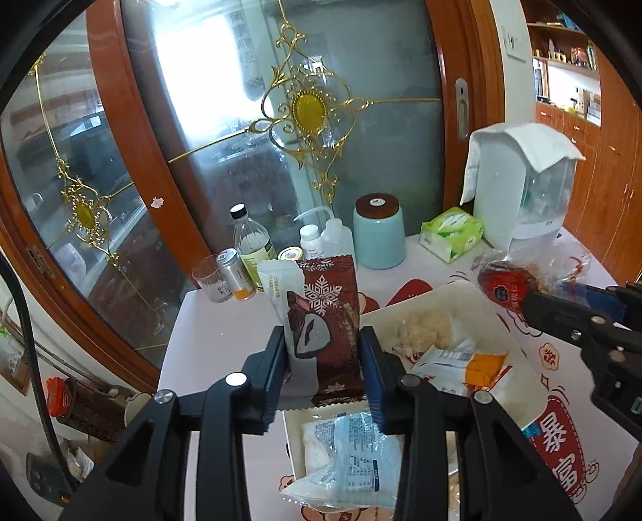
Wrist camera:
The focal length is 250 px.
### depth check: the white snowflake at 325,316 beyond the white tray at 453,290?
no

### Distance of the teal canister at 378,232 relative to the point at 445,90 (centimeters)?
36.3 cm

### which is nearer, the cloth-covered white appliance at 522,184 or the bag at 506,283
the bag

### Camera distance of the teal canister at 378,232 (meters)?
0.455 m

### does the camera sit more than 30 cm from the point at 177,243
yes

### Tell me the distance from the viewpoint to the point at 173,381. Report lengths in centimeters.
40.3 cm

